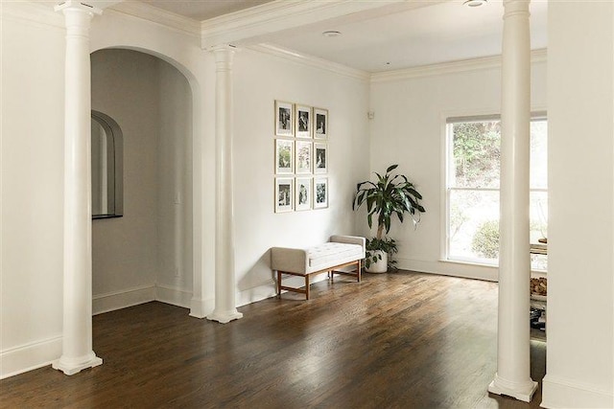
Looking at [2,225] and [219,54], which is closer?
[2,225]

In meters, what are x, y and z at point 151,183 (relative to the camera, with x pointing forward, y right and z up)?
(5.64, -1.69, 0.23)

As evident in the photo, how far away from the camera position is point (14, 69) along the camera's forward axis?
3537mm

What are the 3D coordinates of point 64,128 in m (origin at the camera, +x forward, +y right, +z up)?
(3.74, -1.74, 0.54)

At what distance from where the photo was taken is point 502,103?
10.5 ft

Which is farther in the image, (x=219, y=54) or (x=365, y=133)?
(x=365, y=133)

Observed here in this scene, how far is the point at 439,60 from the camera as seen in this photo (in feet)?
21.8

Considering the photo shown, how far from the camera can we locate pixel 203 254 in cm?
507

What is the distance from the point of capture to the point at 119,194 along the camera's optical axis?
5.36 metres

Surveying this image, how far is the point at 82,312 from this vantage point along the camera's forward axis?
3.68m

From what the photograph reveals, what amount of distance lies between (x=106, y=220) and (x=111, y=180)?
43 centimetres

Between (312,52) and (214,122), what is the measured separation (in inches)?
68.1

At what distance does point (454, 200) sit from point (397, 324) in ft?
9.11

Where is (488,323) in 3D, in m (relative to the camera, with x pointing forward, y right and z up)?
(4.80, 1.67, -1.10)

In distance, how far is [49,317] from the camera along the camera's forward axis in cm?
381

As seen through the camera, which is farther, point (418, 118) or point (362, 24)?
point (418, 118)

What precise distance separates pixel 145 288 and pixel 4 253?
2143mm

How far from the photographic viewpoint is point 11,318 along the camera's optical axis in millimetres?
3594

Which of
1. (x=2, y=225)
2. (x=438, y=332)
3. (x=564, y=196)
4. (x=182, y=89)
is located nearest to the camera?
(x=564, y=196)

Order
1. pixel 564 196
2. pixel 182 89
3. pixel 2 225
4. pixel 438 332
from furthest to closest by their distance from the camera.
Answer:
pixel 182 89
pixel 438 332
pixel 2 225
pixel 564 196

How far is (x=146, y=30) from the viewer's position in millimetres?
4426

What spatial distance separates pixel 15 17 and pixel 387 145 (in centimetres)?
506

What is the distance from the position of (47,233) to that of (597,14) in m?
3.76
